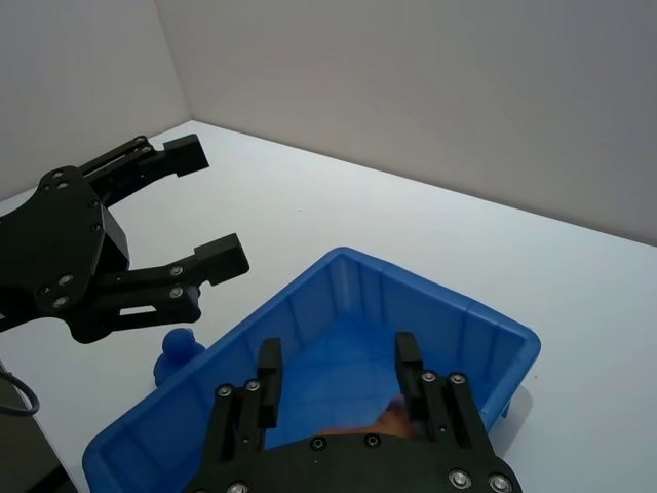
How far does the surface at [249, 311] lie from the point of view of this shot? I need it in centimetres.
The depth is 42 centimetres.
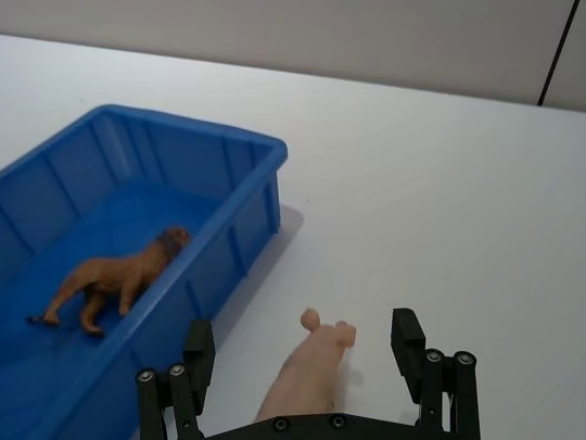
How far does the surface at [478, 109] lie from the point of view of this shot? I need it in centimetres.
The depth is 44 centimetres.
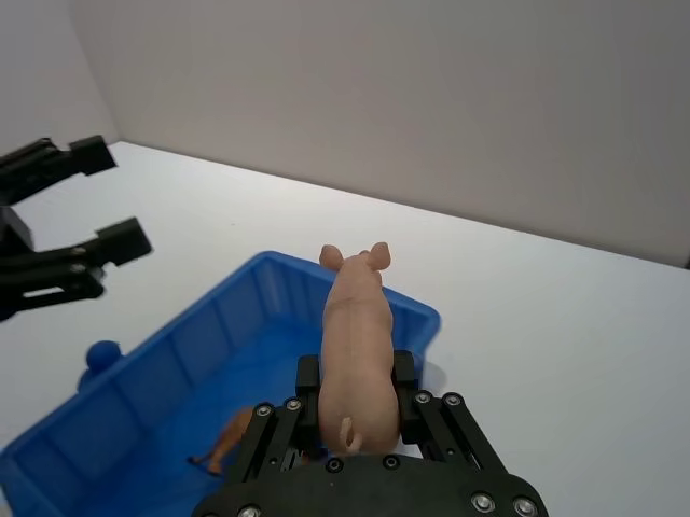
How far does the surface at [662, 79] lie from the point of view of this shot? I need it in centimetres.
The depth is 36 centimetres.
